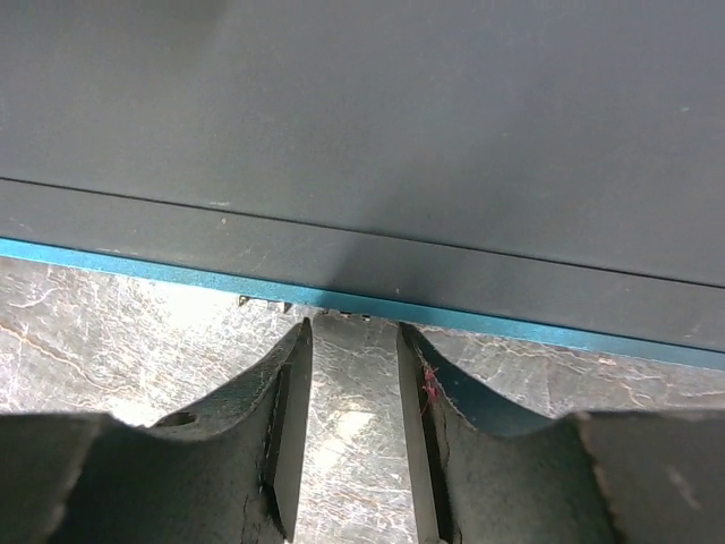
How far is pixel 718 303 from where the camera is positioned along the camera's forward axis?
0.346 feet

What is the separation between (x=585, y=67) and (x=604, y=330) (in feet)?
0.203

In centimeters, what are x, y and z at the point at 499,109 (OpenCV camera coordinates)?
(3.2, -3.8, 10.2)

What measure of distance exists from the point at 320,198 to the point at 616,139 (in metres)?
0.070

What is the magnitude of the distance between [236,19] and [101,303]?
0.115 meters

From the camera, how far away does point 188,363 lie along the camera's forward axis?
0.165 metres

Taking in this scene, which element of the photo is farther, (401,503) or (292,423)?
(401,503)

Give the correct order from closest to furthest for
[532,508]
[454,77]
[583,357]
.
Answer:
[532,508] → [454,77] → [583,357]

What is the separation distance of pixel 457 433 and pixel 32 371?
179 millimetres

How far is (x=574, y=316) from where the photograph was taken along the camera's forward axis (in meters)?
0.109

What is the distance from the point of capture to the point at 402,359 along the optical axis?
0.428 feet

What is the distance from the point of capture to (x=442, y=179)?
10.5 centimetres

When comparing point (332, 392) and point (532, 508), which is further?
point (332, 392)

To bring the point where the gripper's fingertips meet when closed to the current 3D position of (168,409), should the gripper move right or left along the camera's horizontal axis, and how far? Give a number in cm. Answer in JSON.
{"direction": "left", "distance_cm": 7.2}

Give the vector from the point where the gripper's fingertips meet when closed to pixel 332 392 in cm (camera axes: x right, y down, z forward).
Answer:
(-0.8, 2.3, 1.4)

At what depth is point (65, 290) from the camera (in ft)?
0.539

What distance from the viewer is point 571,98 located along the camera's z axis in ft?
0.328

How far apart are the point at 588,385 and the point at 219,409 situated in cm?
13.1

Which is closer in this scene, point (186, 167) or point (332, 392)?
point (186, 167)

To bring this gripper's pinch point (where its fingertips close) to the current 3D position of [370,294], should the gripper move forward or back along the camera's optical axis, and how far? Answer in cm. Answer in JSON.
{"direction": "back", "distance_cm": 3.6}

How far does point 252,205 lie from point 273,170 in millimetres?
10

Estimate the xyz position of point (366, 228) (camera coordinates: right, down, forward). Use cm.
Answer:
(0.1, -1.1, 10.8)

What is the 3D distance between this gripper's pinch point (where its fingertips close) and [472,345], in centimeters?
4.2

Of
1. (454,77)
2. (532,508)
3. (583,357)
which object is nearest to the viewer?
(532,508)

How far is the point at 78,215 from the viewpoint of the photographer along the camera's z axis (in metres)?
0.114

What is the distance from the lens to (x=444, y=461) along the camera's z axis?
2.73 inches

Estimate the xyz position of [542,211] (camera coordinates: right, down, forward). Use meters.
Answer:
(0.043, -0.015, 0.105)
